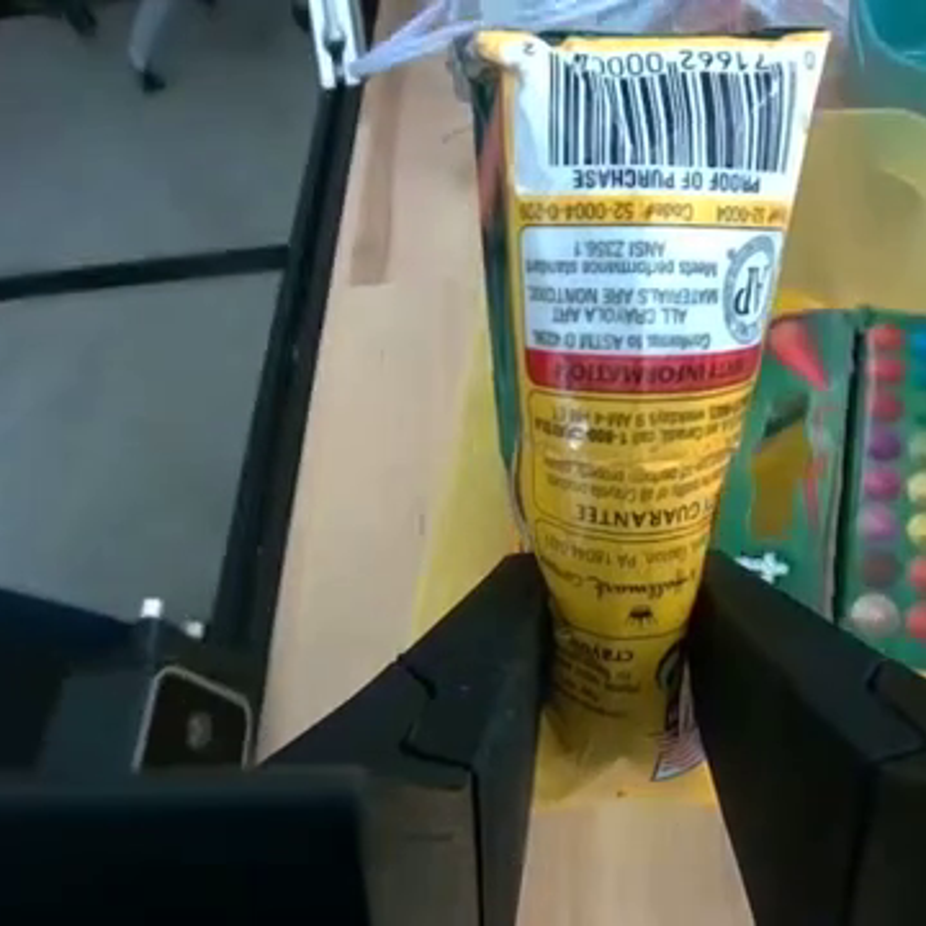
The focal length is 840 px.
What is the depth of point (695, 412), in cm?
8.1
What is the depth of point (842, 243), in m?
0.264
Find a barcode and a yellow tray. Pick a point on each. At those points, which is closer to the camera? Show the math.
Barcode: pixel (677, 117), depth ~ 7.1 cm
Yellow tray: pixel (878, 245), depth ~ 25.4 cm
Compare the depths: 7.1 < 25.4
Closer: barcode
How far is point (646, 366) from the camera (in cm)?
7.9
